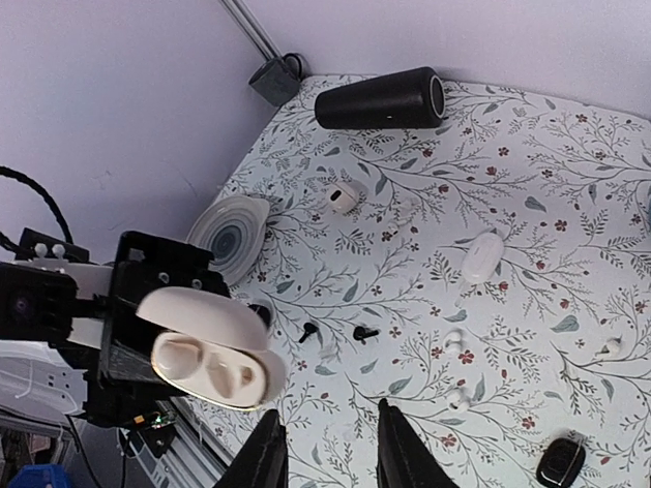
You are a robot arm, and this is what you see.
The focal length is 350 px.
I want to know how far the spot at pixel (64, 31) is from the spot at pixel (581, 299). Report lengths in millimetres. A rough figure will do. Say it as you would aloud.
=> Eight hundred sixty millimetres.
Looking at this photo, would you say the spot at pixel (401, 428) is nearer to the camera than the spot at pixel (581, 299)? Yes or no?
=> Yes.
I need to know which of the spot at pixel (99, 112) and the spot at pixel (461, 315) is farther from the camera.
=> The spot at pixel (99, 112).
